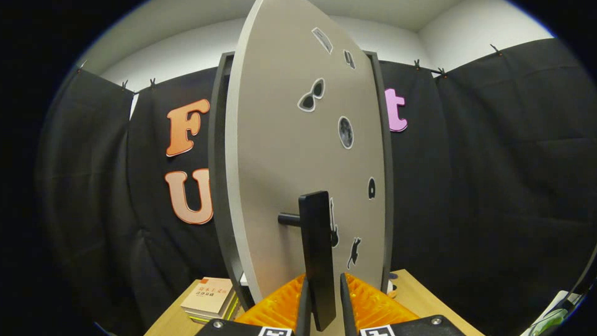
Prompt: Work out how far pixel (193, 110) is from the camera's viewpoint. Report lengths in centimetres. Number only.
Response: 84.6

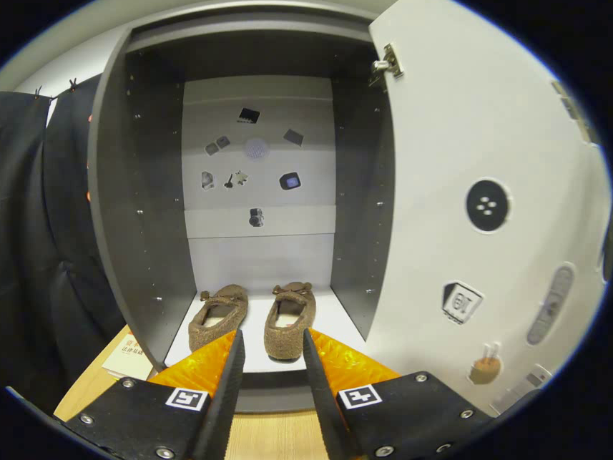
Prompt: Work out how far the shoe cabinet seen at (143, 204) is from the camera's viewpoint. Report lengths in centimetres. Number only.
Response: 27.8

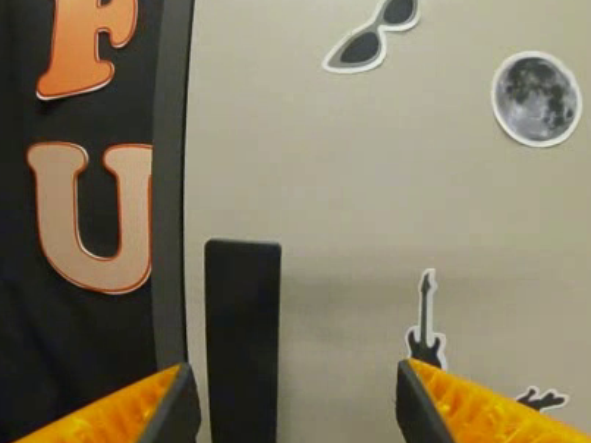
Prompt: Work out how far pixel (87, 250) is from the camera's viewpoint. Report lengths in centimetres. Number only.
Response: 76.7

